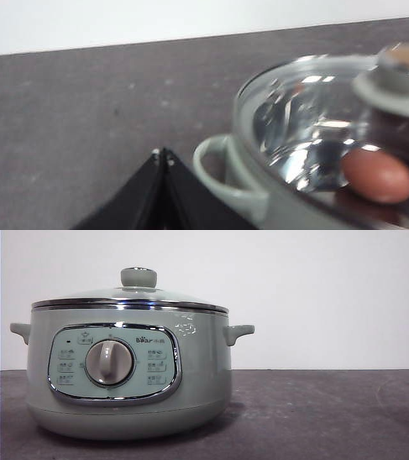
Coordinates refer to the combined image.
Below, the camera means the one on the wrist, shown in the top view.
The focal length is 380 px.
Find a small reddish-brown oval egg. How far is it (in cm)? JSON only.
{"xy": [379, 175], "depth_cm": 33.8}
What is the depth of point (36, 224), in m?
0.39
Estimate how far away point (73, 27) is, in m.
0.77
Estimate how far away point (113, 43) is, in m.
0.80
